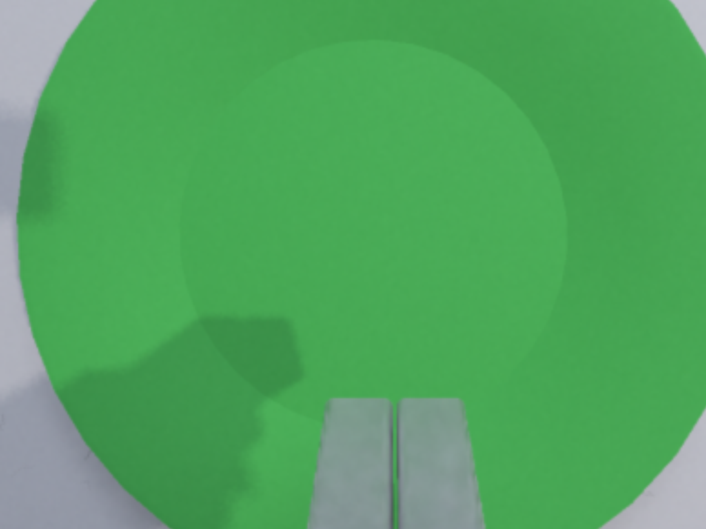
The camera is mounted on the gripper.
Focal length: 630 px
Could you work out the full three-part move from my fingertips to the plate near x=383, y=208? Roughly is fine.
left: 0.00 meters, up: 0.02 meters and forward: 0.09 meters
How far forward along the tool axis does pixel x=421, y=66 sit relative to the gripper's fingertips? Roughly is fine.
0.10 meters
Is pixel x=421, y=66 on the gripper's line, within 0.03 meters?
no
